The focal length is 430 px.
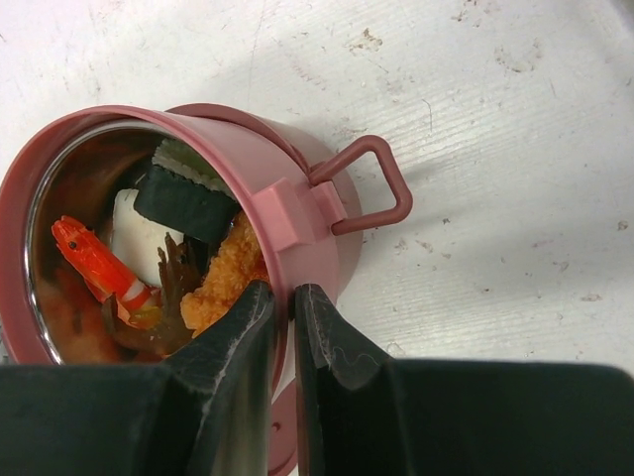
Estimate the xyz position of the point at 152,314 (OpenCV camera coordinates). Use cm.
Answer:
(-7.5, 3.5, 19.1)

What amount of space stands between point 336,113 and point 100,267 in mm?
184

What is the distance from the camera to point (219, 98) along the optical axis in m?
0.324

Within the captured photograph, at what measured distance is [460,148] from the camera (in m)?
0.272

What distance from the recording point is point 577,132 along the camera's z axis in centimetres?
25.0

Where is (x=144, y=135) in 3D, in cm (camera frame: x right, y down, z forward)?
(-7.4, -4.4, 18.1)

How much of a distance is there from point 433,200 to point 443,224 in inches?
0.65

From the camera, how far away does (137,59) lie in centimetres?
34.4

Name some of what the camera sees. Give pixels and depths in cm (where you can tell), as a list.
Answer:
- food [102, 266]: 18.4 cm
- lunch box [173, 134]

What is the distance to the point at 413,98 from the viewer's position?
27.7cm

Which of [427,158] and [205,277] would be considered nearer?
[205,277]

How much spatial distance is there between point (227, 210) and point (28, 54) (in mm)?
355

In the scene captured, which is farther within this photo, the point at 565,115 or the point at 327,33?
the point at 327,33

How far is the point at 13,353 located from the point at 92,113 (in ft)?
0.378

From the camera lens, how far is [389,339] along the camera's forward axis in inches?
11.93

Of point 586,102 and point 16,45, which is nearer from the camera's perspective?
point 586,102

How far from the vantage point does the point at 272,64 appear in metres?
0.306

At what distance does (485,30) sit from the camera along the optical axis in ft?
0.849
